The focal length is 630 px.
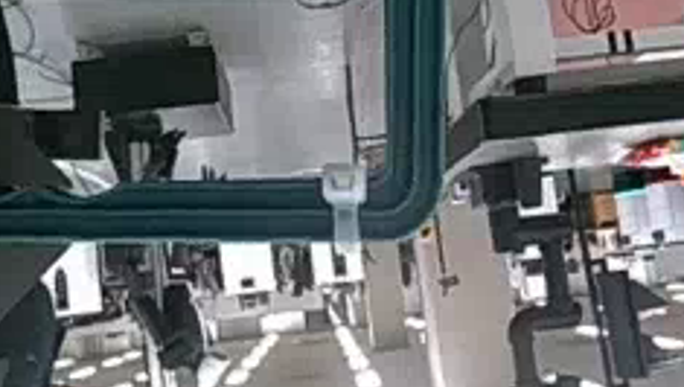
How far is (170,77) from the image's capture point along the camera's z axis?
8.349ft

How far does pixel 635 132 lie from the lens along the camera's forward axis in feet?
4.904

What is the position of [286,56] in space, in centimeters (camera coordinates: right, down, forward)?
(-26.9, -65.8, 307.6)

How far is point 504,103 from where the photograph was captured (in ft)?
4.553

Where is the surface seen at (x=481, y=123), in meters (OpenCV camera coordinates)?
(0.304, -0.152, 1.397)

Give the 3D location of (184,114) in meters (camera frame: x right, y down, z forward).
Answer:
(-0.654, -0.325, 2.631)

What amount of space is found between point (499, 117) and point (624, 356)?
3.435 metres

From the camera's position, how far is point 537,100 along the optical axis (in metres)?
1.396

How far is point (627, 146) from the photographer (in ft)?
5.448

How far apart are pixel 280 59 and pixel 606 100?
195.5 centimetres

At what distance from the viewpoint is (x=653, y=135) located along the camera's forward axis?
156.1cm

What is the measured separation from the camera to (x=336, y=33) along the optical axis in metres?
2.860

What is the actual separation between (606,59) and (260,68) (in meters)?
1.973

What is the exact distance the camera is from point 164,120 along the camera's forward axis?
2686mm

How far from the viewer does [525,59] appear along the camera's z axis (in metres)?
1.444
